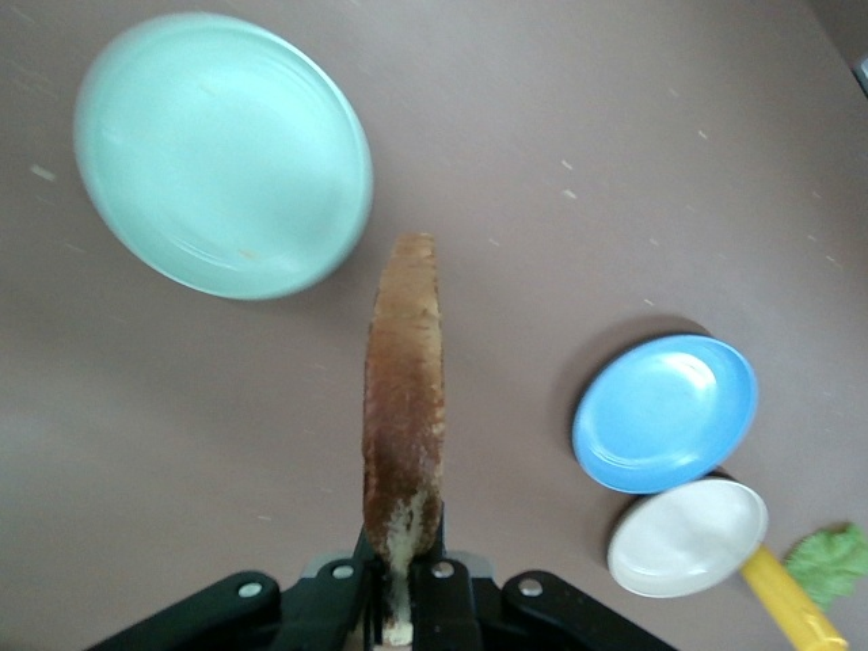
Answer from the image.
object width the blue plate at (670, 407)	20 cm.
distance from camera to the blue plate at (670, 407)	57 cm.
